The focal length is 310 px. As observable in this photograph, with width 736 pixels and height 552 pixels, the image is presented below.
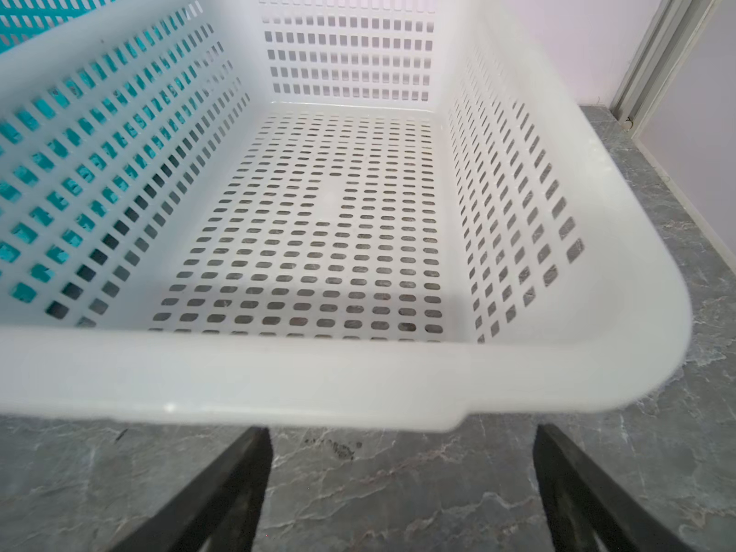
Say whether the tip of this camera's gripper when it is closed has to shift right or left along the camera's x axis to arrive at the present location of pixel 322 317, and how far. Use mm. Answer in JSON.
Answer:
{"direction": "left", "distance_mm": 36}

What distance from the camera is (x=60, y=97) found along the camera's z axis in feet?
0.54

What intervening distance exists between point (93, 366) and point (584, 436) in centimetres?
18.9

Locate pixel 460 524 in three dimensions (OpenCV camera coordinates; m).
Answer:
(0.040, 0.100, 0.133)

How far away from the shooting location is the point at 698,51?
271 millimetres

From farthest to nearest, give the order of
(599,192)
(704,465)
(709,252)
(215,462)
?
1. (709,252)
2. (704,465)
3. (599,192)
4. (215,462)

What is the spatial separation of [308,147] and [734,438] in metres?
0.34

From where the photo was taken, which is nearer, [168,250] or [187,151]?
[168,250]

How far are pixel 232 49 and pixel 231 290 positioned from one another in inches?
8.92

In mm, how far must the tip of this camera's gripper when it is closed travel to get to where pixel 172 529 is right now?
56

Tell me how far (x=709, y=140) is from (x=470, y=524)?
38.8 cm

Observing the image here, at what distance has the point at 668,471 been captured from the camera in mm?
133

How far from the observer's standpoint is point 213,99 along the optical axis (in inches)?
10.34

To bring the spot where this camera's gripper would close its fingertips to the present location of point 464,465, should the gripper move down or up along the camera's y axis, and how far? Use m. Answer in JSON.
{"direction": "down", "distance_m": 0.036}

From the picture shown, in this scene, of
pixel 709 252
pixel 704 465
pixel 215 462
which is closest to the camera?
pixel 215 462

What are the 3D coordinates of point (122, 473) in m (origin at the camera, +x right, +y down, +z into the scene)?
(-0.112, 0.085, 0.160)

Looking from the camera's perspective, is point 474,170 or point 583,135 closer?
point 583,135

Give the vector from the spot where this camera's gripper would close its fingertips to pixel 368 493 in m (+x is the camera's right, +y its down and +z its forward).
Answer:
(-0.009, 0.044, 0.048)

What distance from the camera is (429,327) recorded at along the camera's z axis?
0.591 ft

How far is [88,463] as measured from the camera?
0.17m

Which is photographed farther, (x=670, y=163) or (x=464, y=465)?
(x=670, y=163)

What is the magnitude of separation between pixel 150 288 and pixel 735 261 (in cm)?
39.1

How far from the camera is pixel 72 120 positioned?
6.51 inches

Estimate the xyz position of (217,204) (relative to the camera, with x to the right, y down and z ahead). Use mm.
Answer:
(-112, -51, 246)

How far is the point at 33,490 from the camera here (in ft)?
0.53

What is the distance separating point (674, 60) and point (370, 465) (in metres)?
0.47

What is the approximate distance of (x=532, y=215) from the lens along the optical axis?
13.5cm
